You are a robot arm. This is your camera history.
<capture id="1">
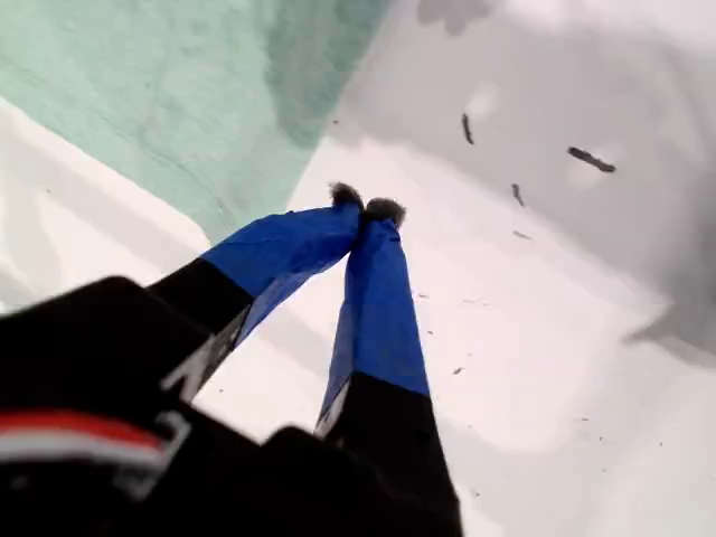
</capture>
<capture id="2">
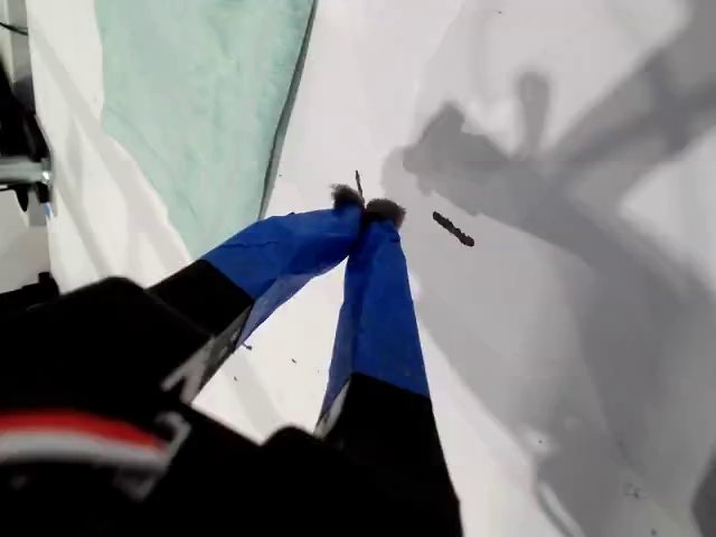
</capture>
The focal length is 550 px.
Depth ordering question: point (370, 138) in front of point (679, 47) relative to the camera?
Nope

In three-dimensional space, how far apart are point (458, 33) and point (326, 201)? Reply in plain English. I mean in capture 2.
The segment joining point (458, 33) and point (326, 201) has a length of 0.081 meters.

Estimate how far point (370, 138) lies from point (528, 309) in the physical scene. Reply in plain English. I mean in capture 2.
Measured in 3D, the distance from point (528, 309) to point (370, 138) is 0.073 meters.

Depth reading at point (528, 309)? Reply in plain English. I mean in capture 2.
Point (528, 309) appears at a camera distance of 0.145 meters.

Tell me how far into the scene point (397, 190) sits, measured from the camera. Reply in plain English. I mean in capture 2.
Point (397, 190) has a depth from the camera of 0.172 meters.

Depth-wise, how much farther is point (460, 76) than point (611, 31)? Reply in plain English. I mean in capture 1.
Point (460, 76) sits deeper in the scene than point (611, 31), by 0.024 meters.

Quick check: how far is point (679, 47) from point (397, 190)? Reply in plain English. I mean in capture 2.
From point (679, 47) to point (397, 190) it is 0.085 meters.

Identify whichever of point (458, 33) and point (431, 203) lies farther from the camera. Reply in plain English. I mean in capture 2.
Given point (458, 33) and point (431, 203), the farther one from the lens is point (431, 203).

